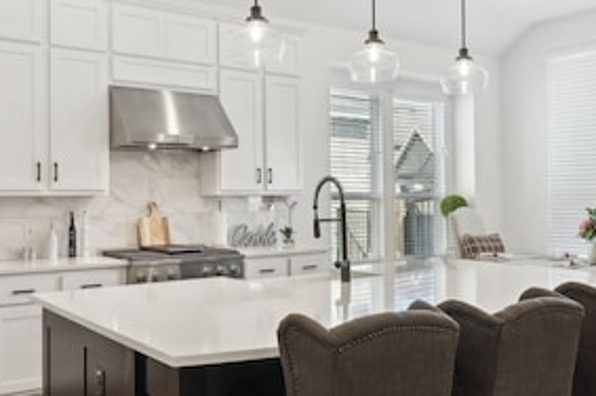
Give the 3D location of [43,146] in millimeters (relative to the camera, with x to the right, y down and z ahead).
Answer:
(-1678, -338, 4382)

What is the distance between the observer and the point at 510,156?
8.02 m

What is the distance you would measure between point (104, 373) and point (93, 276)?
7.14ft

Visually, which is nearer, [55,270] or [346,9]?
[55,270]

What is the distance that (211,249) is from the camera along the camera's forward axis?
490 centimetres

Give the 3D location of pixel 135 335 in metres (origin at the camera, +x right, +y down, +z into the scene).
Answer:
(-0.48, 0.41, 1.97)

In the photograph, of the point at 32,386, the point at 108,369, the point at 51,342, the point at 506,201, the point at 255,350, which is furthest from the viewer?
the point at 506,201

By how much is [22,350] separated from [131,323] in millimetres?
2242

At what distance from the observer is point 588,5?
7115 millimetres

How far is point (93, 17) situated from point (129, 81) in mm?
481

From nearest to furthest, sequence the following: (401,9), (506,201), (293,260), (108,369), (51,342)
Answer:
(108,369) → (51,342) → (293,260) → (401,9) → (506,201)

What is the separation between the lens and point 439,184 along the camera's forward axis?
769cm

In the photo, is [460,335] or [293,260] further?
[293,260]

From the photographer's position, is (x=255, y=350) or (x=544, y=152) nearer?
(x=255, y=350)

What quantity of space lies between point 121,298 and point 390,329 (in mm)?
1383

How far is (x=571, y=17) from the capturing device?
7445 millimetres

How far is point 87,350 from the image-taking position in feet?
7.89

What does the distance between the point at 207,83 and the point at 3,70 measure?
1.51 m

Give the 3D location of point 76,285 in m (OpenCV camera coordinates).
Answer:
(-1.42, 0.56, 4.27)

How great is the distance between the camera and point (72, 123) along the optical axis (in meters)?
4.51

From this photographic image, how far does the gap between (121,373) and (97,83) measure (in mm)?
2924

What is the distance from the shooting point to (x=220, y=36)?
5256 mm

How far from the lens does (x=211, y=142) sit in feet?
16.0
